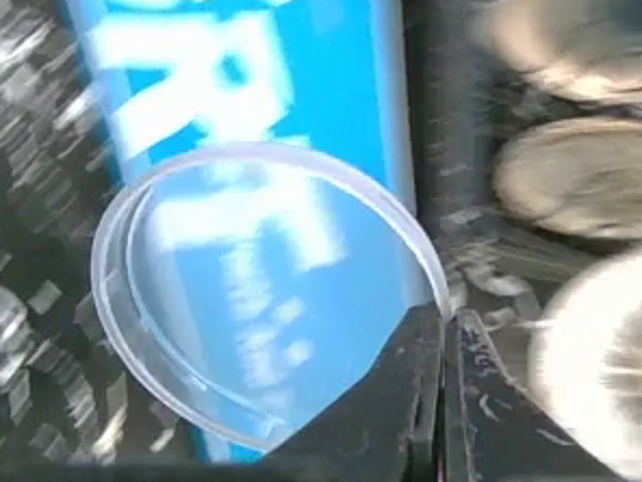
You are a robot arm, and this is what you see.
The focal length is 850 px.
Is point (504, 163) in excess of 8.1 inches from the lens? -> yes
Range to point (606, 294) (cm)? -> 20 centimetres
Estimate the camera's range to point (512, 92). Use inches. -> 24 inches
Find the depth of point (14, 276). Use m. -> 0.46 metres
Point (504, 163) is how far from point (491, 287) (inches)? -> 3 inches
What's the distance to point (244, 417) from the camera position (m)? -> 0.12 metres
